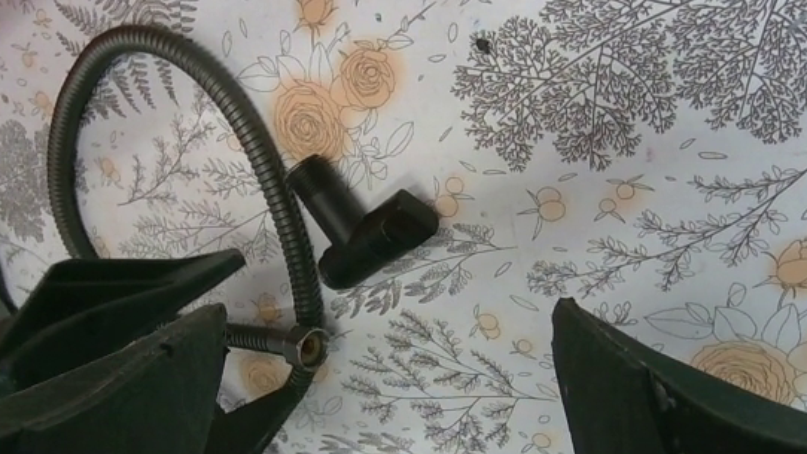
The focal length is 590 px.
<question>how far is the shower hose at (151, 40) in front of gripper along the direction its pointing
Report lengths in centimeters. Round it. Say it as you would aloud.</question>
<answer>Eighteen centimetres</answer>
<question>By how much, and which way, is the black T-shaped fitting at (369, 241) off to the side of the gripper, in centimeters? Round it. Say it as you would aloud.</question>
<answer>Left one centimetre</answer>
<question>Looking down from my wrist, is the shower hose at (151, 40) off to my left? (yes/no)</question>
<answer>Yes</answer>
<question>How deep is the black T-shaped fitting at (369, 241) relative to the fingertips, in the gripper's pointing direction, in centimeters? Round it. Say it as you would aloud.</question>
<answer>Nine centimetres</answer>
